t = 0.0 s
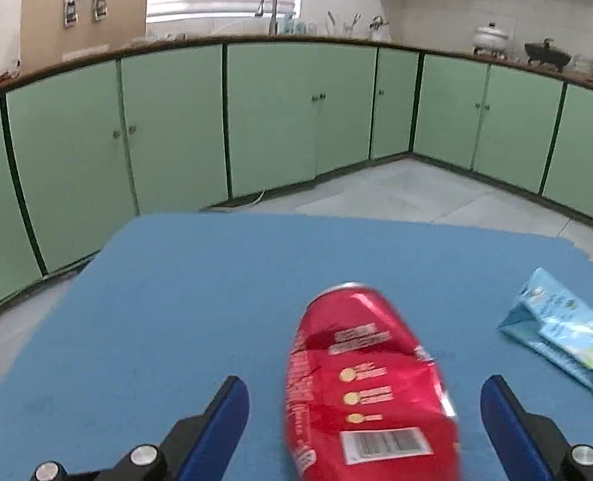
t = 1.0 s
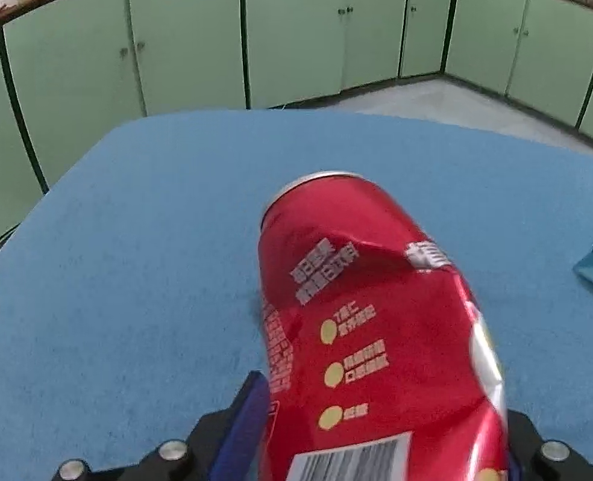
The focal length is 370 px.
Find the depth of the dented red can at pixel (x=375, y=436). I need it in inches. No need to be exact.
3 inches.
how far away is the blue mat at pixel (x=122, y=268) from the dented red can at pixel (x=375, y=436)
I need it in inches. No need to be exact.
7 inches.
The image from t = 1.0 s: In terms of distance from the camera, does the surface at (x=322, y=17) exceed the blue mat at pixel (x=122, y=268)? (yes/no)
Yes.
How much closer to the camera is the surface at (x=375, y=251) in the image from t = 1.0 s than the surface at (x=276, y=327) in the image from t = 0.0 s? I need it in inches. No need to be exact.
6 inches.
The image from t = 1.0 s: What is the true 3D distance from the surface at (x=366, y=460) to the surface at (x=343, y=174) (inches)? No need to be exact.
4 inches.
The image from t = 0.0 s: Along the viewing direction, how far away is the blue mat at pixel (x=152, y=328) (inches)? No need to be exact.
10 inches.
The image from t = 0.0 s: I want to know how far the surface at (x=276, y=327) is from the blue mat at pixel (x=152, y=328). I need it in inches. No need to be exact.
4 inches.
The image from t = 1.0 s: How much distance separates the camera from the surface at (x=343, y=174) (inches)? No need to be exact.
6 inches.
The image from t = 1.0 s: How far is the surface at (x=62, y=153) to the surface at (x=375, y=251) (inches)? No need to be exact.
53 inches.
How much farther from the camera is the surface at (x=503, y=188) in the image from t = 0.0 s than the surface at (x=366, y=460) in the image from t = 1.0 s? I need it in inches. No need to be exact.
74 inches.
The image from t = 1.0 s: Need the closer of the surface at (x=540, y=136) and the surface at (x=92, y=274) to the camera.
The surface at (x=92, y=274).
